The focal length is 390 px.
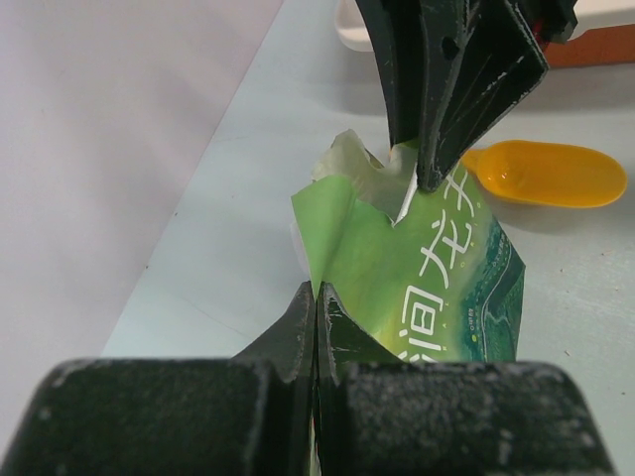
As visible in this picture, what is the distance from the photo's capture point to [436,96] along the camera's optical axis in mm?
163

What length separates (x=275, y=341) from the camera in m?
0.090

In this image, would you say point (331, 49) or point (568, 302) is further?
point (331, 49)

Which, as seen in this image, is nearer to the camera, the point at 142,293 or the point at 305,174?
the point at 305,174

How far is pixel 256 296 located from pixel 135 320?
21.0 cm

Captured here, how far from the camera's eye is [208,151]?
611mm

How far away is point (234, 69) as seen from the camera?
64.3cm

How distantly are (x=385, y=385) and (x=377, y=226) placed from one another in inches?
5.39

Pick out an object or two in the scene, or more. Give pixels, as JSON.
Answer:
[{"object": "green printed plastic pouch", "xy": [417, 269]}]

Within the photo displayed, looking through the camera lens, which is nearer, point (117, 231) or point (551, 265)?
point (551, 265)

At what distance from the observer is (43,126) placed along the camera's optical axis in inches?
17.93

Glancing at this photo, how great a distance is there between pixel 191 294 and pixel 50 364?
24.2cm

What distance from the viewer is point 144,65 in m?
0.526

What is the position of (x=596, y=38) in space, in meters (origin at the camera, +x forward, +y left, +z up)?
(0.369, -0.265, 0.195)

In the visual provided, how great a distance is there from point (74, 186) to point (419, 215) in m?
0.494

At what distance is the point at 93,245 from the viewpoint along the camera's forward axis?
0.554 meters

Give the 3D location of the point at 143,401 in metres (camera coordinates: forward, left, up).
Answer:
(0.032, 0.015, -0.013)

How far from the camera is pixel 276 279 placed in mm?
494
